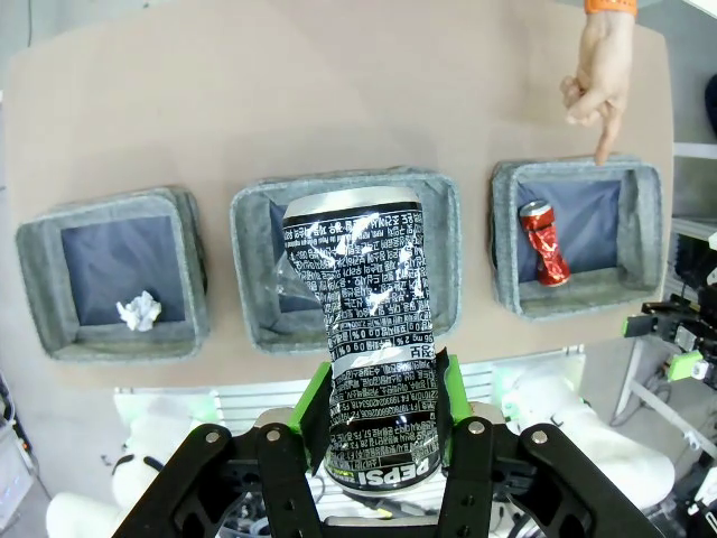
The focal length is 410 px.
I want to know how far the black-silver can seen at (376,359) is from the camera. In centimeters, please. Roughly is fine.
14 cm.
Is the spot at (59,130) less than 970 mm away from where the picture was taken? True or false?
True.
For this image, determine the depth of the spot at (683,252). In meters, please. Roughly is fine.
1.44 m.
